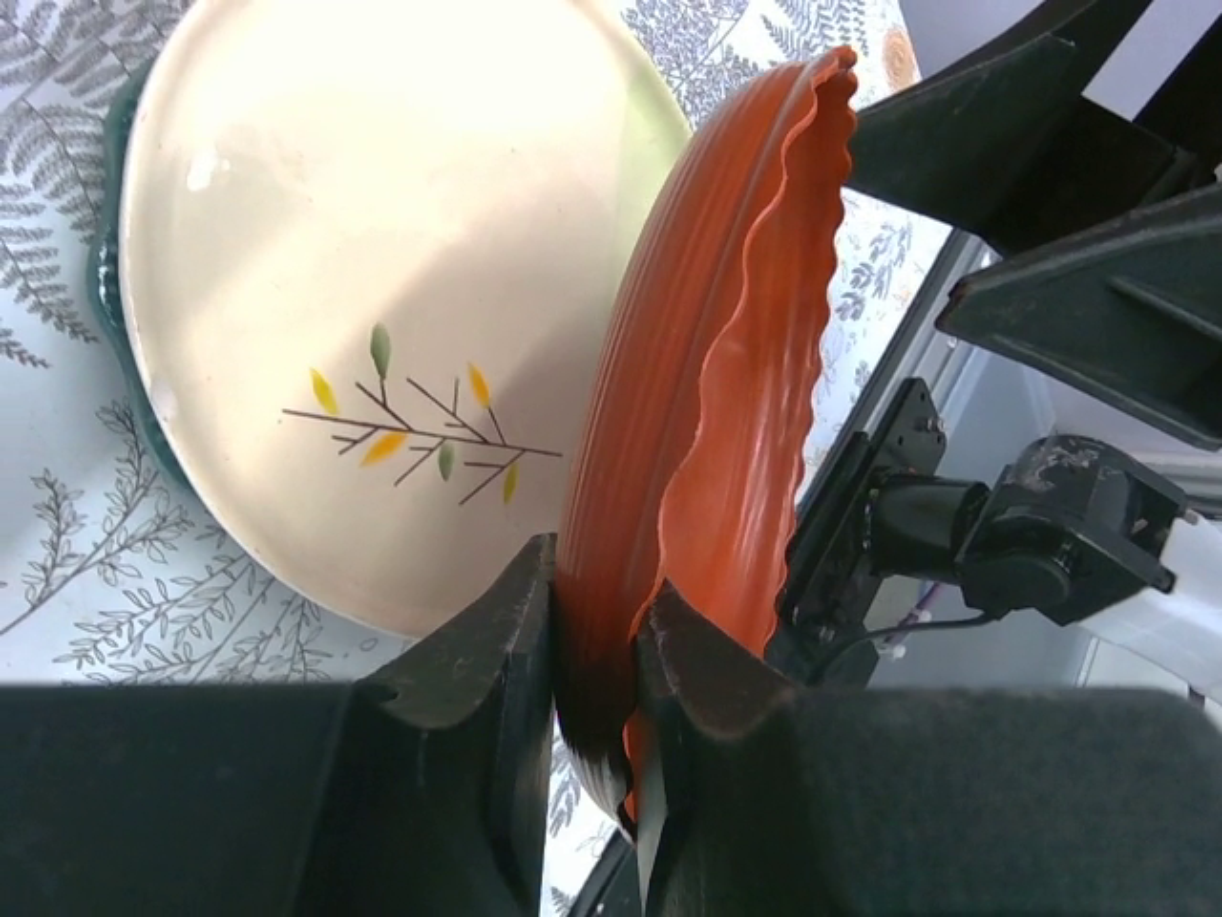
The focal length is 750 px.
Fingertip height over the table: 12 cm
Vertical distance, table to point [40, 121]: 0 cm
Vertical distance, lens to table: 23 cm
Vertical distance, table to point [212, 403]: 4 cm
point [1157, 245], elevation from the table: 19 cm
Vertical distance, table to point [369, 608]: 5 cm
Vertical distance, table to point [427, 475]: 4 cm
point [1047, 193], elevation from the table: 15 cm
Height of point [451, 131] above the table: 4 cm
